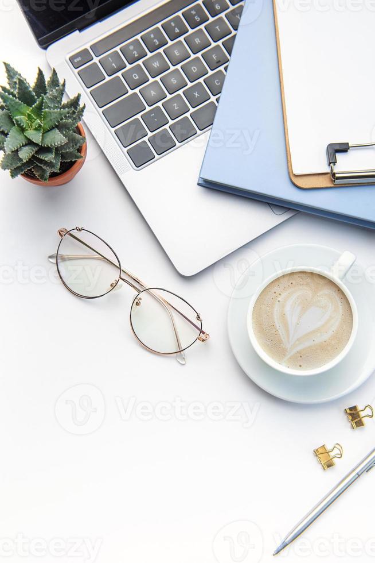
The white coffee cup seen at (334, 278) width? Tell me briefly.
The white coffee cup seen at (334, 278): about 8.1 cm.

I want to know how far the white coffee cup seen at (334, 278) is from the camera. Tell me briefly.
It's about 50.1 cm away.

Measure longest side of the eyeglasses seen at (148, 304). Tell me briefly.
I make the eyeglasses seen at (148, 304) about 14.3 cm.

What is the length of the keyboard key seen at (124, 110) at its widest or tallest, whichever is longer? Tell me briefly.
I make the keyboard key seen at (124, 110) about 3.2 cm.

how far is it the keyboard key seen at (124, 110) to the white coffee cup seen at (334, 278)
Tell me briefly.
21.2 cm

